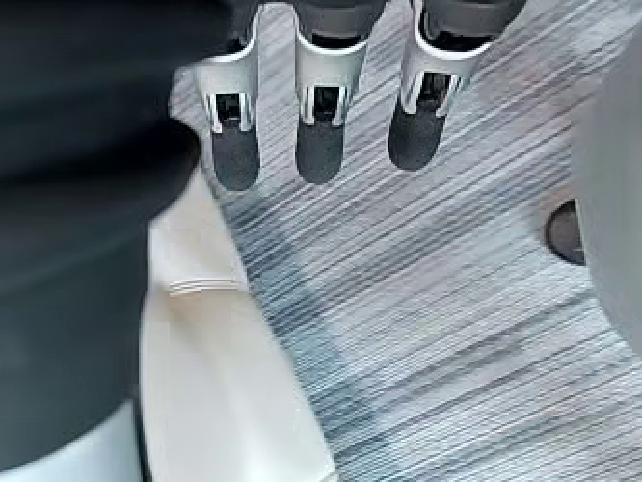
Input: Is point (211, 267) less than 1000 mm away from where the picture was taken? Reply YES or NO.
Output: YES
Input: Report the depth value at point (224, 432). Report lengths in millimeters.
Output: 410
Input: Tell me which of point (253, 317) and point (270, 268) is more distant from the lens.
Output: point (270, 268)
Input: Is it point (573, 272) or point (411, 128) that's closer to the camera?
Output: point (411, 128)
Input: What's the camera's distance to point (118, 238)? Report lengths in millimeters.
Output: 61
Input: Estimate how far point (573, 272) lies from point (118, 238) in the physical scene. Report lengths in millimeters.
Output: 513
